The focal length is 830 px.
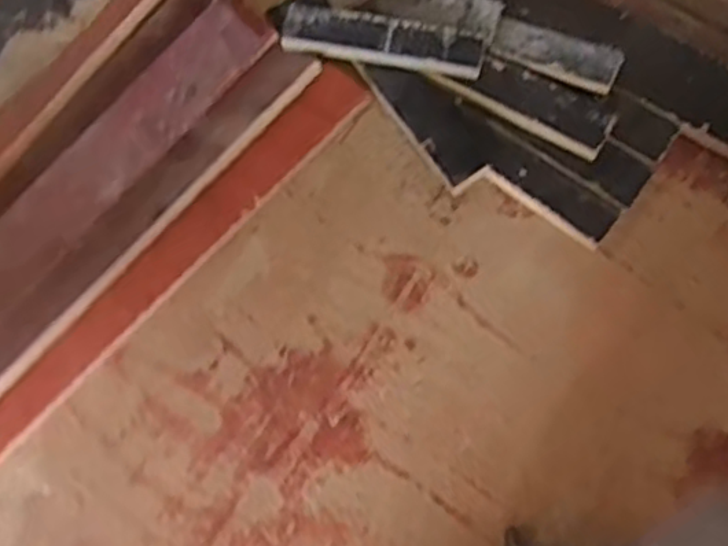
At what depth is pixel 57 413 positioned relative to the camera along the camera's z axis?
1.949 ft

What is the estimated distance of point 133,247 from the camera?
619 millimetres

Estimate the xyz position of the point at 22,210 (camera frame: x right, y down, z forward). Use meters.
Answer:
(-0.246, -0.045, 0.589)

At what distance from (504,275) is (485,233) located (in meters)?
0.037

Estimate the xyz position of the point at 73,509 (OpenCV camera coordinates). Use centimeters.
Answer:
(-20.4, 16.6, 57.9)

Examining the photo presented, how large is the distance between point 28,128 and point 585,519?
0.506 m

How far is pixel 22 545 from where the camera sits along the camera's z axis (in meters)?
0.571

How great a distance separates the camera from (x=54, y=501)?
580 mm

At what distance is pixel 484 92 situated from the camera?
66.9 cm

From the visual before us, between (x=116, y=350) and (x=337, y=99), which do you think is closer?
(x=116, y=350)

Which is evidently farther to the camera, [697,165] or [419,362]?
[697,165]

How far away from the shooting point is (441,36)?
659mm

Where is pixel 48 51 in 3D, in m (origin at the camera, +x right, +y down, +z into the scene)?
(-0.262, -0.184, 0.678)

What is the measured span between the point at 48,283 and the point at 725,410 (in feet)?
1.657

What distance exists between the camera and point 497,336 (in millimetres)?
627

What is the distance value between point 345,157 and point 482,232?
0.413ft

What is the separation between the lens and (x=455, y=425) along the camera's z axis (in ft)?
1.986

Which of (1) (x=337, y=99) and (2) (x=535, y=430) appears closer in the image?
(2) (x=535, y=430)

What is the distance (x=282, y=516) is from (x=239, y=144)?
282 mm

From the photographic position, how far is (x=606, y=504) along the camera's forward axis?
0.588 meters

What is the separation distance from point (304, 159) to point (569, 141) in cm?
21.2
